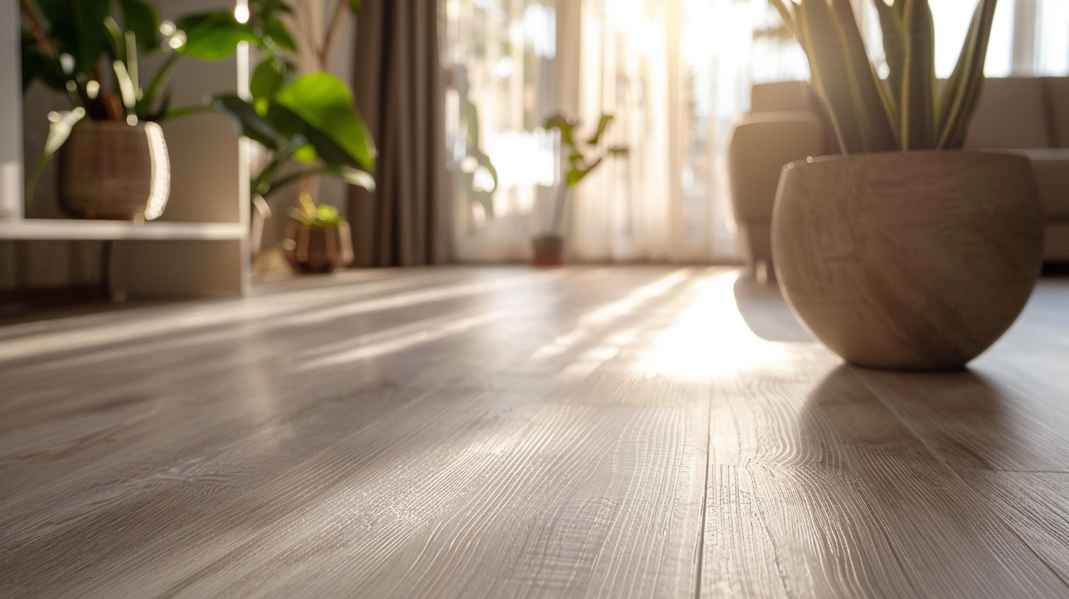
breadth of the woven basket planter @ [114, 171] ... 0.20 m
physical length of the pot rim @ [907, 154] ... 0.27 m
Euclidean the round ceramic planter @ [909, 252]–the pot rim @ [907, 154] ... 0.11 m
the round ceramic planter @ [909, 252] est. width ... 0.29 m
